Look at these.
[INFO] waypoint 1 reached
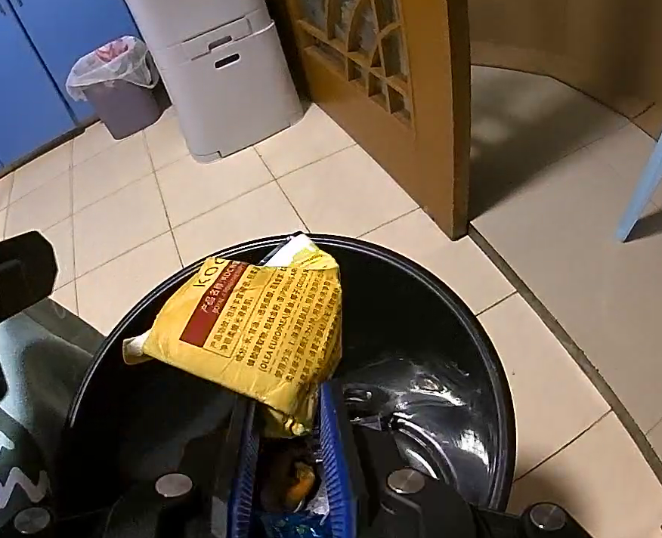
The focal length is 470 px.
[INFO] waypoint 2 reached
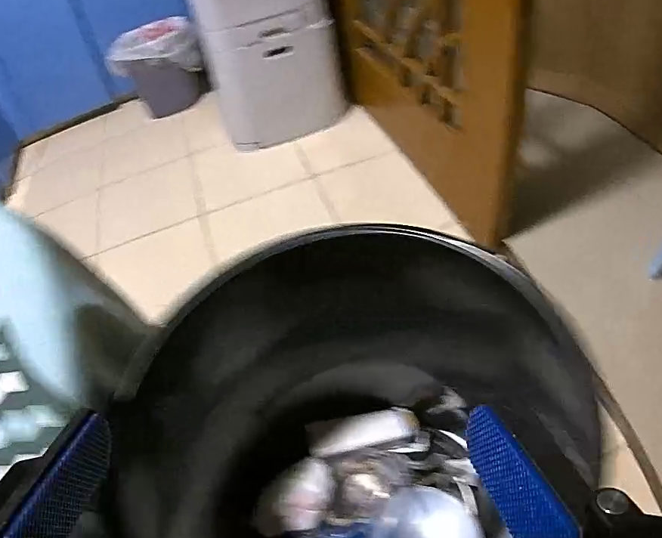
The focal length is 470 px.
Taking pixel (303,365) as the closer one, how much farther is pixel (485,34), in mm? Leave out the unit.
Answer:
316
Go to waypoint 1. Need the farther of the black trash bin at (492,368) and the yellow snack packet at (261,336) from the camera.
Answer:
black trash bin
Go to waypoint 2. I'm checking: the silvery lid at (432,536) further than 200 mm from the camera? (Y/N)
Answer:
Y
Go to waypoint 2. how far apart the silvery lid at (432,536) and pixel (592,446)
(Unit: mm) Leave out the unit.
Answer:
205
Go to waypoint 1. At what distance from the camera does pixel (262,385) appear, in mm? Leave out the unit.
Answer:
110
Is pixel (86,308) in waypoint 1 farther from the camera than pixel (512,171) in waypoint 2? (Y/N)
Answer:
Y
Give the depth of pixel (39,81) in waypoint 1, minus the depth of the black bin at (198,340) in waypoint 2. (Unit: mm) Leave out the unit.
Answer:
1116
